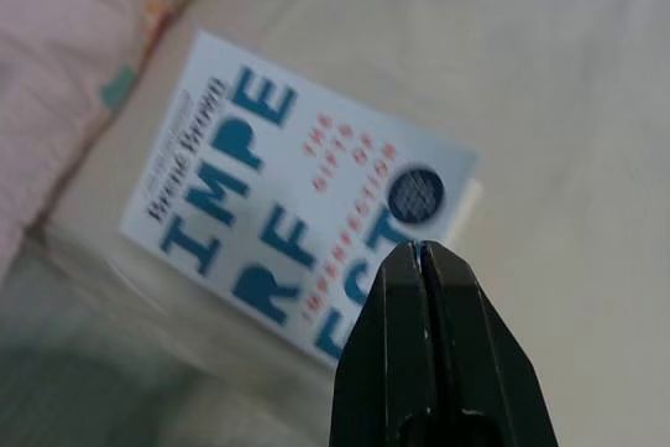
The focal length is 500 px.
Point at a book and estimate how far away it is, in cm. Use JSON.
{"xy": [278, 191], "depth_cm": 30.5}
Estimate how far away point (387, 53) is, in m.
0.393
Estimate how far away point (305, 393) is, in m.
0.298
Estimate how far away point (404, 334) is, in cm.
7.4
